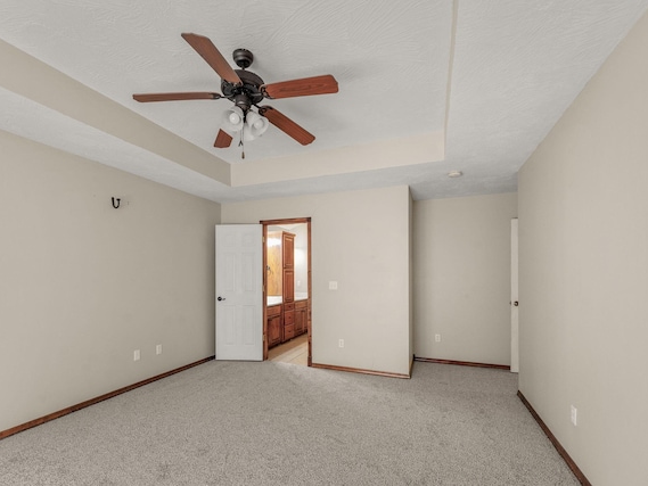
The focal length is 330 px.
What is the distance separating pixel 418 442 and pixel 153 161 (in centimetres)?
344

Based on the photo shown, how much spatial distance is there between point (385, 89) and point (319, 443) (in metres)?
2.72

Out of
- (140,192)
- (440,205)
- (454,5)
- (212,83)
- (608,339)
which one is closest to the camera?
(454,5)

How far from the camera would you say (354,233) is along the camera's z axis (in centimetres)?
440

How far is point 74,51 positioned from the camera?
2.00 metres

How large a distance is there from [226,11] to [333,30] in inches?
22.5

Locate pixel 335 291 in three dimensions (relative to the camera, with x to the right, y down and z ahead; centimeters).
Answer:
(15, 66, 448)

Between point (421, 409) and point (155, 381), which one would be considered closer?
point (421, 409)

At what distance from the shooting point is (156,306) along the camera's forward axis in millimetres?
4019

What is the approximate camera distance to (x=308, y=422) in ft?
9.41

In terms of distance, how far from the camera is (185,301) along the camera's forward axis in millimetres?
4471

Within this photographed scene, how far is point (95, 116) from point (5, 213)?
1.11 m

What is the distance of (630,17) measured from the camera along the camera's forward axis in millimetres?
1434

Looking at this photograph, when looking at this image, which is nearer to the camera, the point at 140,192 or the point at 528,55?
the point at 528,55

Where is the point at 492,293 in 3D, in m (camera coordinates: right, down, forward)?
(2.33, 0.69, 4.62)

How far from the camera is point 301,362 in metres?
4.73

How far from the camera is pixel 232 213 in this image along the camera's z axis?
518 centimetres

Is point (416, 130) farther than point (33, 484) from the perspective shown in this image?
Yes

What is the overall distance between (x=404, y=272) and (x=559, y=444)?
214cm

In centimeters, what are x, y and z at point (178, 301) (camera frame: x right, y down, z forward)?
(-194, 77, 435)

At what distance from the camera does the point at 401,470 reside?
2.21m

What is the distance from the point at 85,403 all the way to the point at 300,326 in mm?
3893

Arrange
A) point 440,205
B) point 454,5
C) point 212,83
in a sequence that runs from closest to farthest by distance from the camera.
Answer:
point 454,5, point 212,83, point 440,205
